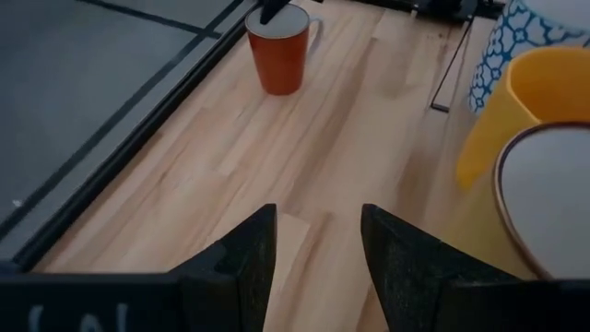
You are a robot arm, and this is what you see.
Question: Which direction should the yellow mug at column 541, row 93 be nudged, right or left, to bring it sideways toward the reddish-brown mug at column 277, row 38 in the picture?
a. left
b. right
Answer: a

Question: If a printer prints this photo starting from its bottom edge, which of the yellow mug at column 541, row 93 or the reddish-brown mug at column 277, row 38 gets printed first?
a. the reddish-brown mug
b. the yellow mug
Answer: b

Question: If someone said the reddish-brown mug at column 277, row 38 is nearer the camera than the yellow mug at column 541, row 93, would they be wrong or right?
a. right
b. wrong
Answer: b

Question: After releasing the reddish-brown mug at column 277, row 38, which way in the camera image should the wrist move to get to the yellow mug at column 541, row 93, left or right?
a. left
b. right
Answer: b

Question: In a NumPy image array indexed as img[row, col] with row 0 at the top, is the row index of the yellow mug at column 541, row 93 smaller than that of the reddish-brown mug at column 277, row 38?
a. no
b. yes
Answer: a

